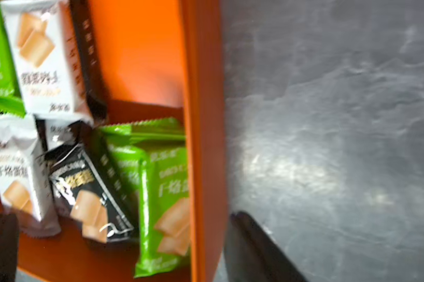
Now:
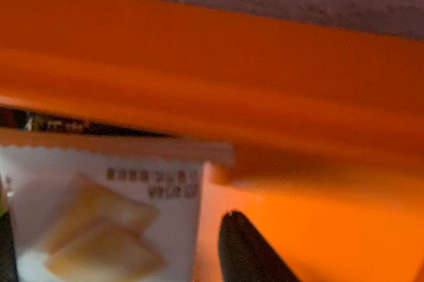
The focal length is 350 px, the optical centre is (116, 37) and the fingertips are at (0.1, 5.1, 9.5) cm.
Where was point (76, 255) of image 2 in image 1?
[27, 48]
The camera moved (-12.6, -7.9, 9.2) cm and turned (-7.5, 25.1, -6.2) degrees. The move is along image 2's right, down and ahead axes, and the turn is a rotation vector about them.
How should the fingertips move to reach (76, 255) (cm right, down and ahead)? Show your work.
Same point in image 1: (27, 48)
Lens distortion: small
Corrected for the turn = (27, 48) rotated by (7.5, -25.1, 6.2) degrees = (-171, -24)
Parallax in y = -24 − 255 = -279 px
Pixels from centre = -24 − 37 = -61 px
Depth = (focal length × move down − pixels from centre × move ahead) ÷ parallax = (350 × (-7.9) − (-61) × 9.2) ÷ (-279) = (-2765 − (-561.2)) ÷ (-279) = -2203.8 ÷ (-279) = 7.9 cm
Right of the camera ≈ -0.9 cm
Down from the camera ≈ 4.6 cm
Offset = (right, down, depth) − fingertips = (-0.9, 4.6, 7.9) − (0.1, 5.1, 9.5) = (-1.0, -0.5, -1.6) cm
If I closed now, would that point be between the fingertips? maybe
